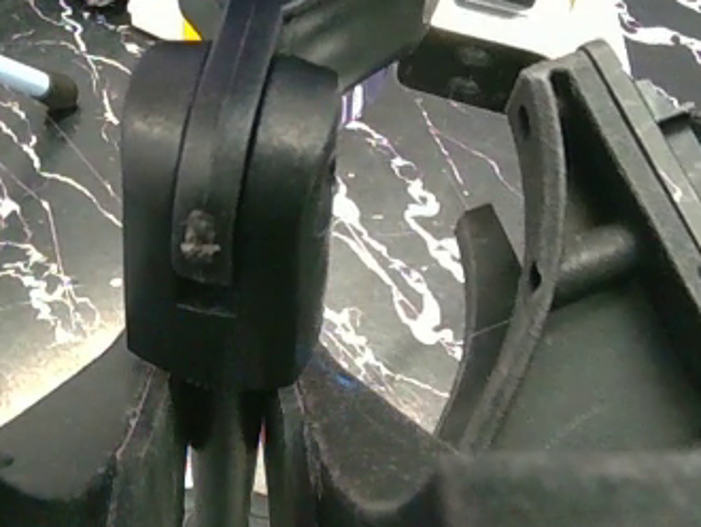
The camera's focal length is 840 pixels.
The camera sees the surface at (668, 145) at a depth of 0.160 metres.
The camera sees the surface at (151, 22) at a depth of 0.474 metres.
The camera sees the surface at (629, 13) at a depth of 0.545 metres.
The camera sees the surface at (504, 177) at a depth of 0.459 metres.
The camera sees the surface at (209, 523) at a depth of 0.142 metres.
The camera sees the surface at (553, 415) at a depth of 0.162 metres.
